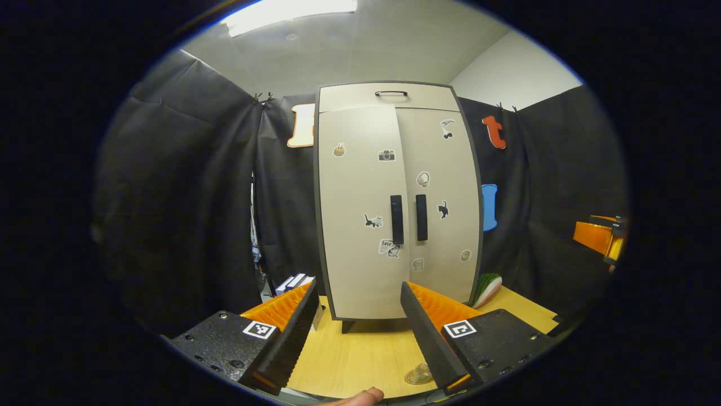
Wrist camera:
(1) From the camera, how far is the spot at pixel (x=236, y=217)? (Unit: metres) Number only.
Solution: 0.708
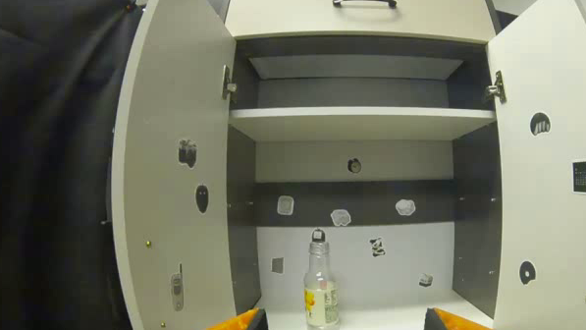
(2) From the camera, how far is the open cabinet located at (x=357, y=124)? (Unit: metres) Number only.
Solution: 0.558
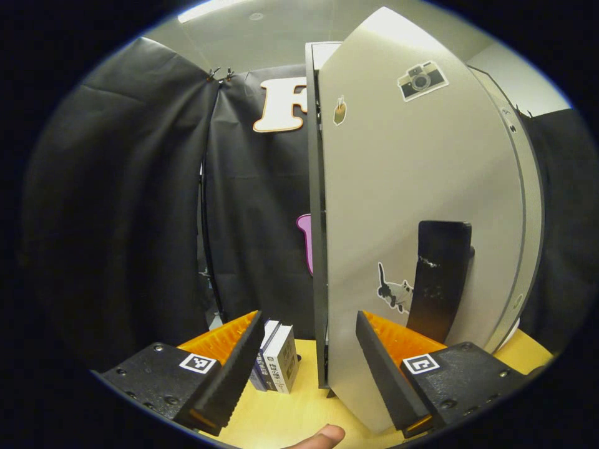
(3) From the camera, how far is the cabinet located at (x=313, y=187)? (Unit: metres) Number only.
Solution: 0.283
